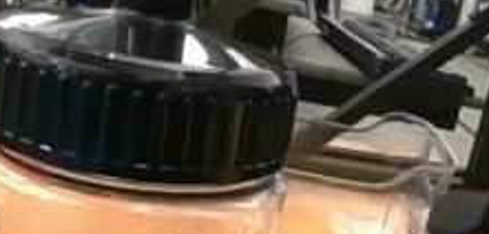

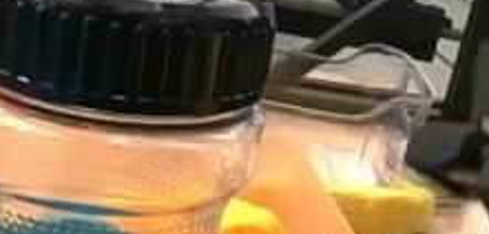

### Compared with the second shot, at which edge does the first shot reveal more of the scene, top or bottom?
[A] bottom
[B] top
[B] top

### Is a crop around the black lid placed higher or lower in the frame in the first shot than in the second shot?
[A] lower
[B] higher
[A] lower

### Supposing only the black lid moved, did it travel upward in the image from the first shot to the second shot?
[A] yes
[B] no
[A] yes

